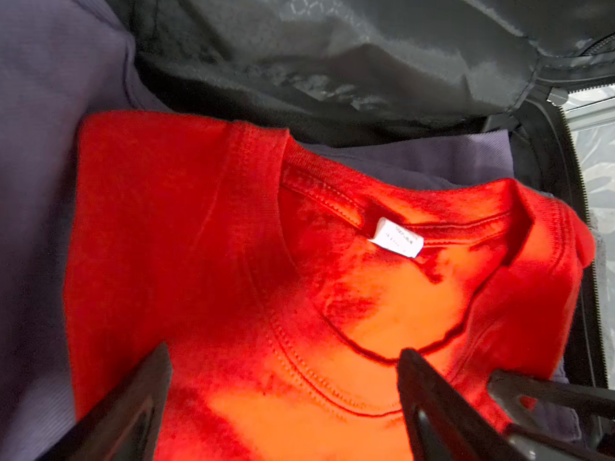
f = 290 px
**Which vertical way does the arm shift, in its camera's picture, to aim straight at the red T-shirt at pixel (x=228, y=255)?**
up

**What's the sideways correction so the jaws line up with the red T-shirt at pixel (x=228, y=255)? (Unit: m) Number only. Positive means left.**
0.019

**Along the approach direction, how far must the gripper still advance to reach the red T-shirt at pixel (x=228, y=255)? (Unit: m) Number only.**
0.029

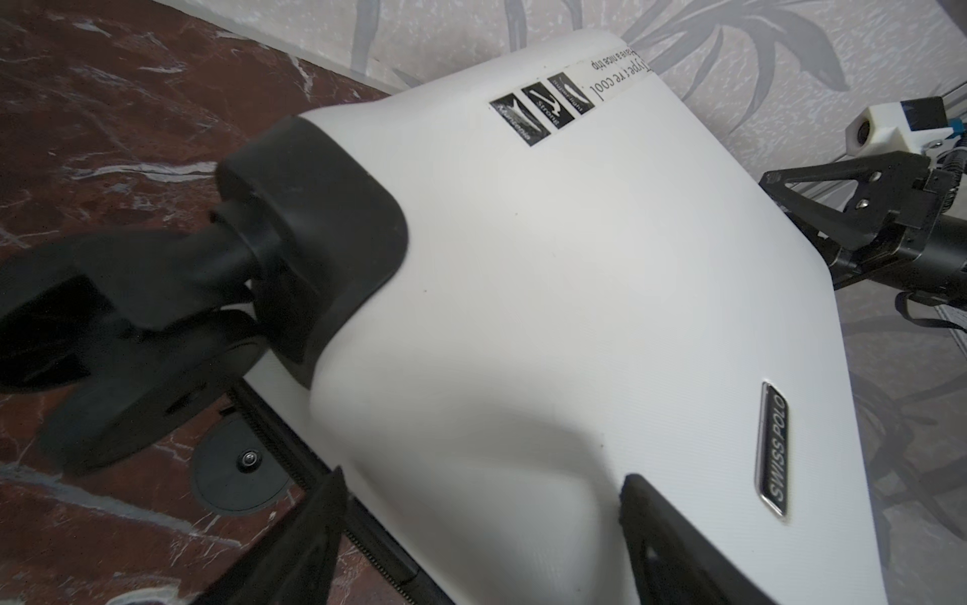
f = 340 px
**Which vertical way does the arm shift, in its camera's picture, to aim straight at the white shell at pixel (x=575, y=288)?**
up

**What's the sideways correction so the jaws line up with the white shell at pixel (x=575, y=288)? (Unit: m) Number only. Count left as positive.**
-0.037

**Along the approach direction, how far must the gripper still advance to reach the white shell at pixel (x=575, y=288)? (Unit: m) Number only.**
0.056

